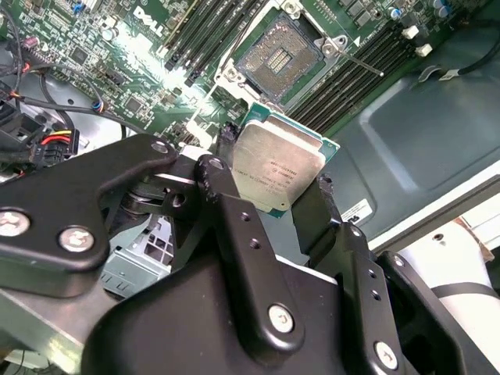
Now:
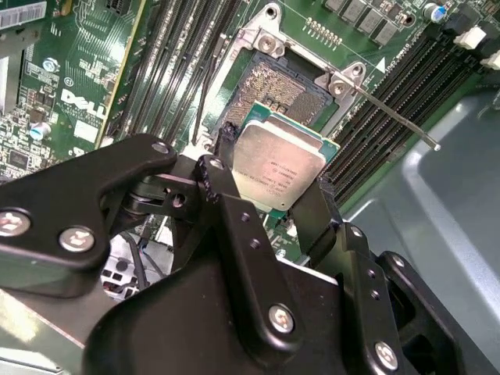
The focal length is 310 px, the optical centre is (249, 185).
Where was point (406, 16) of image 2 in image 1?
[377, 11]
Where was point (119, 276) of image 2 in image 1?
hidden
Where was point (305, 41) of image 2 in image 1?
[313, 12]
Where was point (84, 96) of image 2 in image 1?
[152, 15]
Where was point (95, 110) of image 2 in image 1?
[156, 28]
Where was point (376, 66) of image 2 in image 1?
[354, 41]
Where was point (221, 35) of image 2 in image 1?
out of view
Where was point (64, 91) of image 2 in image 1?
[138, 7]
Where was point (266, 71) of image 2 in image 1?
[285, 27]
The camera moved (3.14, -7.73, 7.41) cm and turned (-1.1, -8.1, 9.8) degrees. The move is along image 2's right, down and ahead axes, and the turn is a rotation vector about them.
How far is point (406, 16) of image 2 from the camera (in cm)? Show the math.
In image 1: (377, 11)
Lens distortion: small
With the camera's turn undone = (377, 11) rotated by (1.1, 8.1, -9.8) degrees = (398, -33)
Parallax in y = -33 − 16 = -49 px
Pixels from centre = -33 − 185 = -218 px
Depth = (focal length × move down − pixels from centre × move ahead) / parallax = (310 × (-7.73) − (-218) × 7.41) / (-49) = (-2396.3 − (-1615.38)) / (-49) = -780.92 / (-49) = 15.9 cm
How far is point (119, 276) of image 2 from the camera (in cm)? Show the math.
In image 1: hidden, so can't triangulate
Depth by eye ≈ 28.4 cm
